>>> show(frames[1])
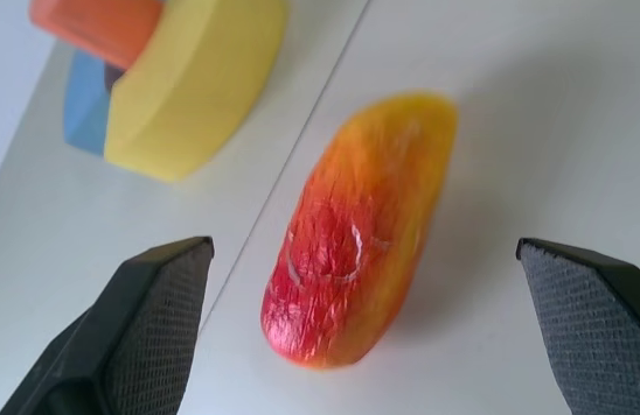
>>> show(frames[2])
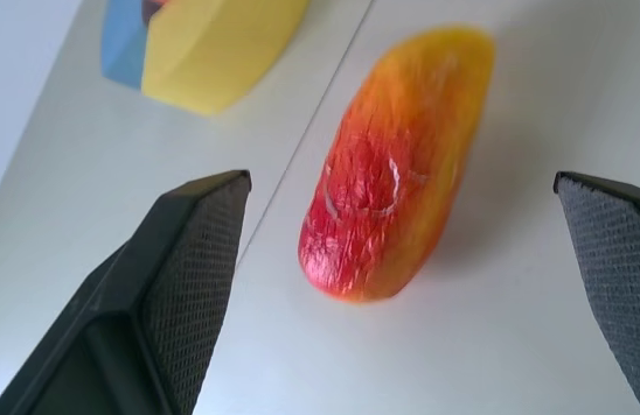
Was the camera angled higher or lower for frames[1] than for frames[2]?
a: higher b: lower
a
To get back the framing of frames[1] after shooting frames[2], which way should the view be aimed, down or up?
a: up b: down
a
